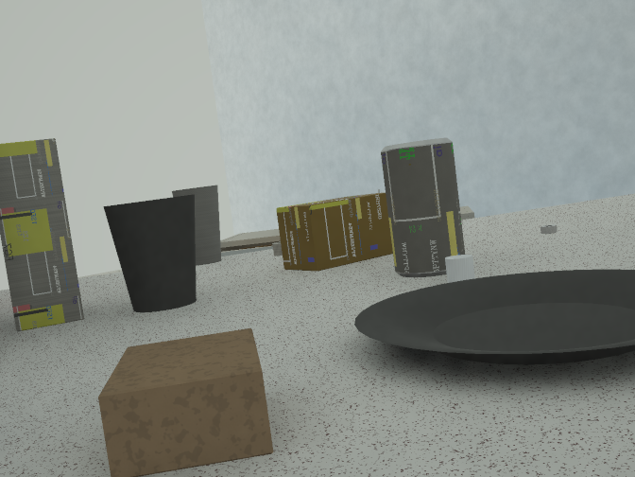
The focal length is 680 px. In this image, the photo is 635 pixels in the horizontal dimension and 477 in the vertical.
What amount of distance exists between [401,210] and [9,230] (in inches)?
13.89

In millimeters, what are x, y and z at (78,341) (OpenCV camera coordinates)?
(-187, 80, 527)

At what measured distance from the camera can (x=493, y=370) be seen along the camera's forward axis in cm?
32.8

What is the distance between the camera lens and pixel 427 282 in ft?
1.944

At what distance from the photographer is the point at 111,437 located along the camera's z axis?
0.250 metres

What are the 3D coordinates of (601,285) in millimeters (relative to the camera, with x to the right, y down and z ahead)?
(178, 29, 437)

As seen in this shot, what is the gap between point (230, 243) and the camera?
1745 mm

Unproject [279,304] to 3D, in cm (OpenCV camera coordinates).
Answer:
(-3.3, 5.6, 57.8)

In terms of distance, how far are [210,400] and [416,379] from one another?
0.115 meters

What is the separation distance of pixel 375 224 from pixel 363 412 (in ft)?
1.705

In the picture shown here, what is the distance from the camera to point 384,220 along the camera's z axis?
0.811 metres

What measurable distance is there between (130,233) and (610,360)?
42.0cm

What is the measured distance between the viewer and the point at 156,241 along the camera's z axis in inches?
23.93

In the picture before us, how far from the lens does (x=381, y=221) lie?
0.808 m

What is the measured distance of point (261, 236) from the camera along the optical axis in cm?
178.0

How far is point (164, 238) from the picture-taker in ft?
2.002

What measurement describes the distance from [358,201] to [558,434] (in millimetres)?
554

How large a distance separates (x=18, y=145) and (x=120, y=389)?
424 mm
